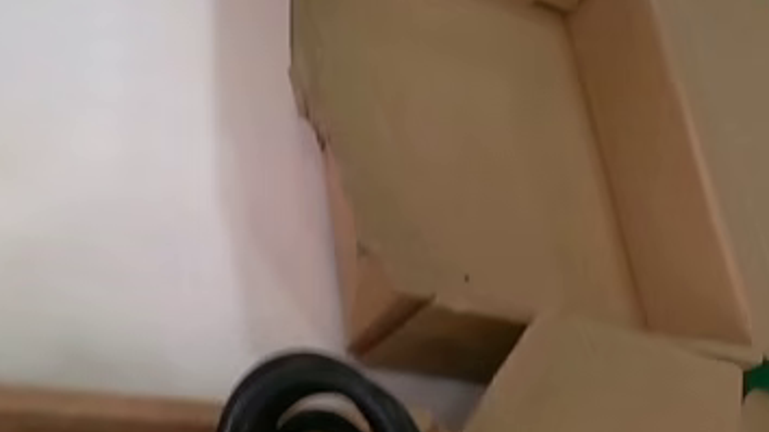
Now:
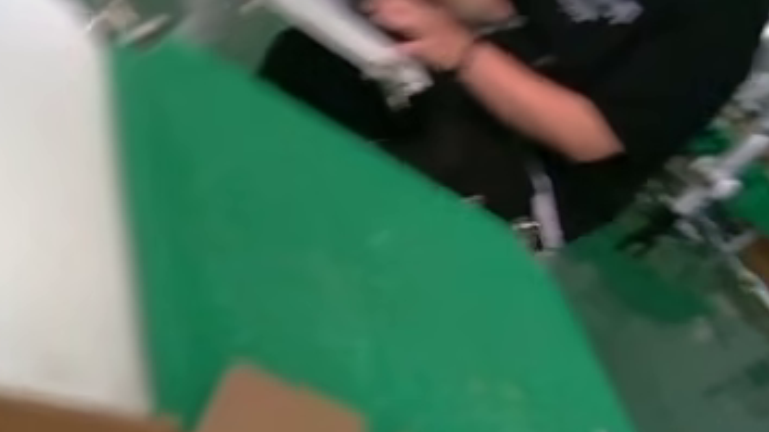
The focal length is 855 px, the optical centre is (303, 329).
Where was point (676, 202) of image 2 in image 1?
out of view
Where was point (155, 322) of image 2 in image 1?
out of view
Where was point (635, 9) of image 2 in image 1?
out of view
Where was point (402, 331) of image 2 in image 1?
out of view
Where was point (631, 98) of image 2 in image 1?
out of view
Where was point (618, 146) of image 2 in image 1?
out of view
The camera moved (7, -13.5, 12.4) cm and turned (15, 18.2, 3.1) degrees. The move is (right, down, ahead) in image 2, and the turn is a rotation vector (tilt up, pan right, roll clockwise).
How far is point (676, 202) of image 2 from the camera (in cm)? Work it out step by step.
Same point in image 1: out of view, so can't triangulate
Depth ≈ 321.1 cm
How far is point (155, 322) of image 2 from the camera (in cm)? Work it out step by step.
Same point in image 1: out of view, so can't triangulate
Depth ≈ 52.0 cm
